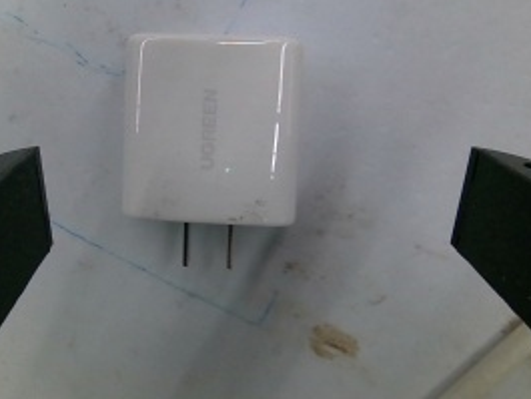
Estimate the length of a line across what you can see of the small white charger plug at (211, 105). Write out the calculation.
Real size ≈ 4.8 cm
Opposite edges: (207, 220), (214, 36)
Apparent size = sqrt((214 - 207)^2 + (220 - 36)^2) = 184 px
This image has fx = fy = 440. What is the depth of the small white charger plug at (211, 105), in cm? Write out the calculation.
Distance from the camera = focal length * real size / apparent size = 440 * 4.8 / 184 = 11.5 cm
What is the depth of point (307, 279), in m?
0.141
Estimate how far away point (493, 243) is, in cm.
8.8
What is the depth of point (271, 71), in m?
0.112
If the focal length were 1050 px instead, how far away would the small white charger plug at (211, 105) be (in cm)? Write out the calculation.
Distance from the camera = focal length * real size / apparent size = 1050 * 4.8 / 184 = 27.4 cm
